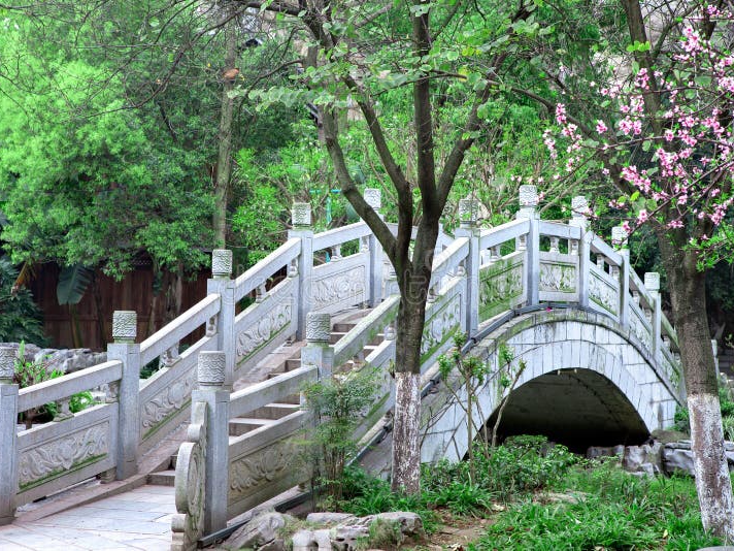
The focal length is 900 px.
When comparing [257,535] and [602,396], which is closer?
[257,535]

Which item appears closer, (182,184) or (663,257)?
(663,257)

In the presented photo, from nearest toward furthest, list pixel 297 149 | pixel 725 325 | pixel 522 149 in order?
pixel 522 149 < pixel 297 149 < pixel 725 325

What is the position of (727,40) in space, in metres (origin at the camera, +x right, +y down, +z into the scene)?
(3.19, -2.08, 7.92)

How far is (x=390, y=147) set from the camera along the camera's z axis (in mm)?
17091

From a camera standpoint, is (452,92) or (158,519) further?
(452,92)

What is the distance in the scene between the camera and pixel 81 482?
8.57 metres

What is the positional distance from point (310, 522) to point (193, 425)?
3.89ft

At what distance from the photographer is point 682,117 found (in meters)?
5.79

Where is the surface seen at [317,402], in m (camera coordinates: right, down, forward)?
(-0.44, 1.12, 7.87)

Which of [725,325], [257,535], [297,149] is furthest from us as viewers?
[725,325]

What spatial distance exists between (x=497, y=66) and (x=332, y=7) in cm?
152

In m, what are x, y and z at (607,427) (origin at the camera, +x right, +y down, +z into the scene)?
(4.68, 2.96, 17.41)

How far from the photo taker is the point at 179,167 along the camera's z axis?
1776cm

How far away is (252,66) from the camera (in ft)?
50.1

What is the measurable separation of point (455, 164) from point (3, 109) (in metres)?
13.0

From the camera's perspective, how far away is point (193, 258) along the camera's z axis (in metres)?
18.2

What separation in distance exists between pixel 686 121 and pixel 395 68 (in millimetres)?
2387

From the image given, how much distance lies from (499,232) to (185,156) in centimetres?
843

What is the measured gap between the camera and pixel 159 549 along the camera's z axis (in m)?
6.72

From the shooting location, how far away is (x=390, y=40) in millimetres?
8100

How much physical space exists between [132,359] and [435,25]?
693 centimetres

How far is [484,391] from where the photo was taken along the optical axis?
1097cm
